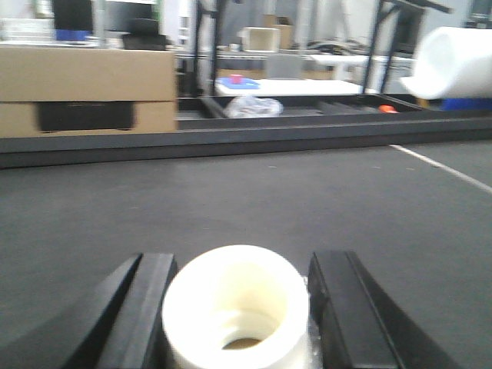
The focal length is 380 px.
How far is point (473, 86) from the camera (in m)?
1.506
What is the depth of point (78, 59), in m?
0.888
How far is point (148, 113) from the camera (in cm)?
98.0
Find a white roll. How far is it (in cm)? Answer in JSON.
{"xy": [236, 292], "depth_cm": 11.2}
